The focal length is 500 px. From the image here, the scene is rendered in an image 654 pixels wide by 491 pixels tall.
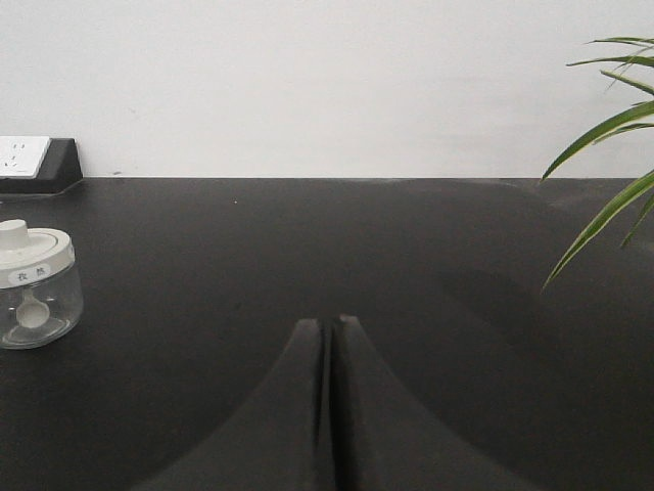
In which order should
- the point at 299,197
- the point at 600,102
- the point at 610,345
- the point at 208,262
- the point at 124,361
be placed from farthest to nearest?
the point at 600,102
the point at 299,197
the point at 208,262
the point at 610,345
the point at 124,361

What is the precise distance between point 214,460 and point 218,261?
51.8cm

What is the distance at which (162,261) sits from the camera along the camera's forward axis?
0.57 m

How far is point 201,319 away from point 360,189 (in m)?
0.41

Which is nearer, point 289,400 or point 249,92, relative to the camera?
point 289,400

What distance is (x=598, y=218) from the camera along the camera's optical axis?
1.608 ft

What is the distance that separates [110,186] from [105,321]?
16.38 inches

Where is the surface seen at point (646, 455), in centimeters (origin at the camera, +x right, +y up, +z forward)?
(20.2, -14.6, 32.1)

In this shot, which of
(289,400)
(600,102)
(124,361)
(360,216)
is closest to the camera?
(289,400)

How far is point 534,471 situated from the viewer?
0.31m

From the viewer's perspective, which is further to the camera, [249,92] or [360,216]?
[249,92]

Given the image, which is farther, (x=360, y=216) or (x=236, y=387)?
(x=360, y=216)

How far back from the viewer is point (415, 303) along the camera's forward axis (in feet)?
1.60

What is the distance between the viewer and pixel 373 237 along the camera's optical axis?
24.87 inches

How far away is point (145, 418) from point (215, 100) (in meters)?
0.58

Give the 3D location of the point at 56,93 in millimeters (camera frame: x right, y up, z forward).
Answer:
(-441, 216, 804)

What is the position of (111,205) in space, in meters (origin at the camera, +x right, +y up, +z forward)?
(-0.322, 0.034, 0.735)

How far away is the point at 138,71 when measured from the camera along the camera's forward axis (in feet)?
2.60

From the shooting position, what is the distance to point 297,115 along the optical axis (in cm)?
82.6

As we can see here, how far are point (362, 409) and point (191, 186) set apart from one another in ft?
2.55

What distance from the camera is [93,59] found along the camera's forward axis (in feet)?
2.57

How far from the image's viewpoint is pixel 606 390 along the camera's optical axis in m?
0.38
